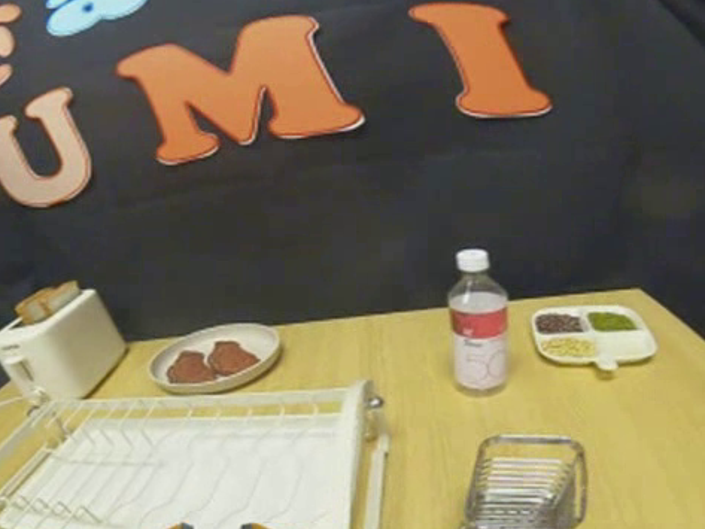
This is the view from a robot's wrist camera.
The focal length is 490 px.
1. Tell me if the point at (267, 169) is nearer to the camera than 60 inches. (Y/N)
Y.
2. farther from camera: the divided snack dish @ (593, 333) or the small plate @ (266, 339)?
small plate
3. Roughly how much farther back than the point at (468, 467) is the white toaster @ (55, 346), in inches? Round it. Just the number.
6
